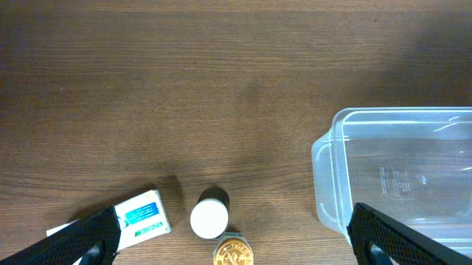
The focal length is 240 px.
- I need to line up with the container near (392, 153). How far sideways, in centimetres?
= 21.4 right
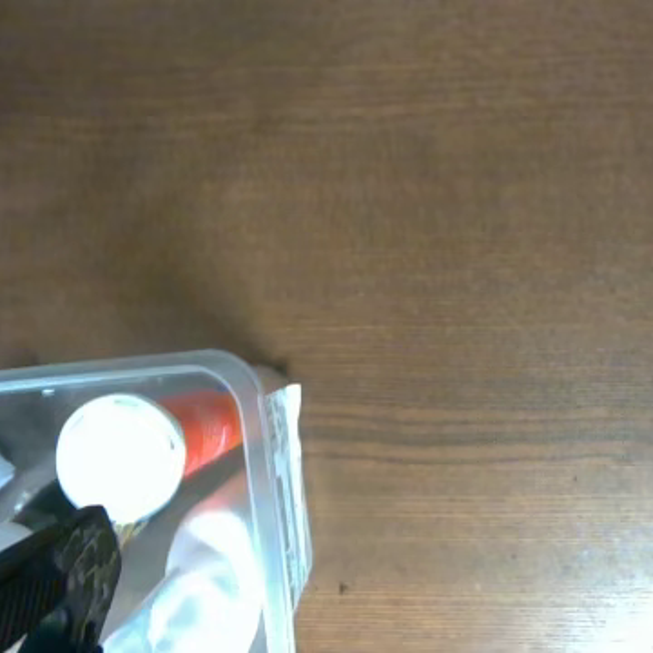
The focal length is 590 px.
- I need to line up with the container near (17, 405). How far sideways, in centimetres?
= 20.2 left
